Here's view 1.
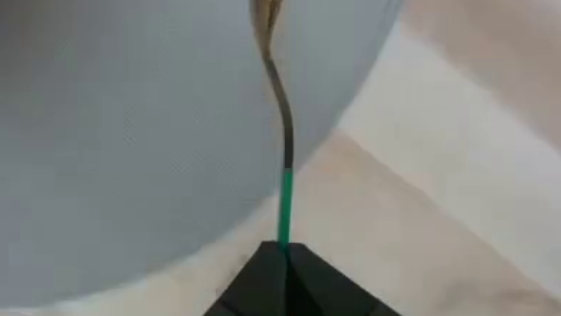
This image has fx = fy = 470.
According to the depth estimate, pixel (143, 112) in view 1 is 0.179 m from the camera.
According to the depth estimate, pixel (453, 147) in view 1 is 0.180 m from the camera.
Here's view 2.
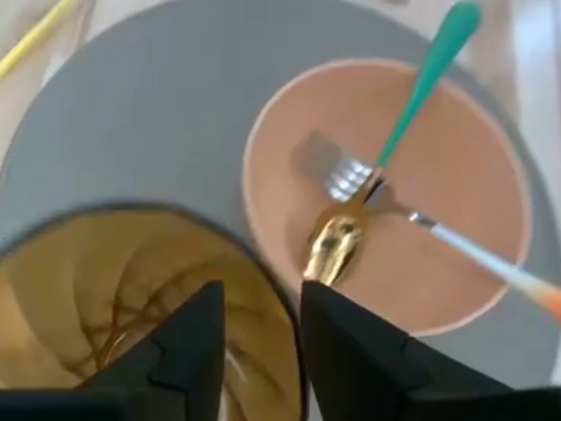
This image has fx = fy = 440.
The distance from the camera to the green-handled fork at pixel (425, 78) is 0.260 m.
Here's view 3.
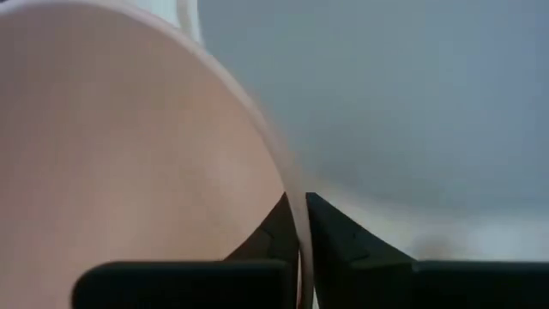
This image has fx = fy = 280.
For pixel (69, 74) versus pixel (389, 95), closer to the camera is pixel (69, 74).
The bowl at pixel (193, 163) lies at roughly 0.131 m from the camera.
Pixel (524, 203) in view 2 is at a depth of 0.244 m.
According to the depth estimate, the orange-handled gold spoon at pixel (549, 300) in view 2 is 0.215 m from the camera.
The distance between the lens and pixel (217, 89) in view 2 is 0.317 m.
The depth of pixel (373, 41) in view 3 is 0.196 m.
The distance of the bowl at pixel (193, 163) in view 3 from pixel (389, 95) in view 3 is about 0.140 m.
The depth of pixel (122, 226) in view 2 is 0.110 m.
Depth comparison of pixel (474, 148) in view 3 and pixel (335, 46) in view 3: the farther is pixel (335, 46) in view 3.
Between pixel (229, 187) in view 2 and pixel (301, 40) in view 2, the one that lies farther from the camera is pixel (301, 40) in view 2.
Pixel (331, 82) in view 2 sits 0.261 m from the camera.
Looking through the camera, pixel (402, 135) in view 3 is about 0.189 m away.
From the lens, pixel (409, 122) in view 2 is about 0.271 m away.
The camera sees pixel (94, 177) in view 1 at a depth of 0.184 m.
